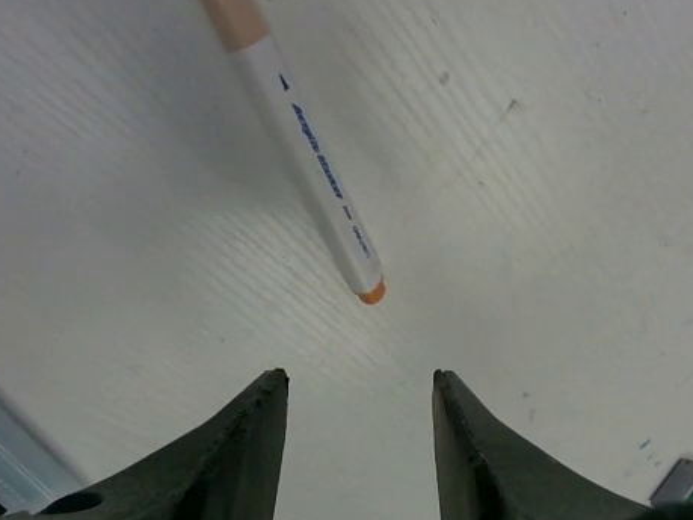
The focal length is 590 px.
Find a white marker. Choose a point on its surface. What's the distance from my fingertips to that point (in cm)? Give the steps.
Where the fingertips would meet: pixel (367, 384), depth ≈ 14.8 cm
White marker: pixel (231, 9), depth ≈ 16.2 cm
Ahead = object depth − fingertip depth = 16.2 − 14.8 = 1.4 cm
Right of the fingertips ≈ -3.9 cm
Down from the fingertips ≈ -10.1 cm
Total distance = √(ahead² + right² + down²) = √(1.4² + (-3.9)² + (-10.1)²) = 10.9 cm
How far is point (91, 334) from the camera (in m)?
0.201
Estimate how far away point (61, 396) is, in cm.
21.0
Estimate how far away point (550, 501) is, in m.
0.076
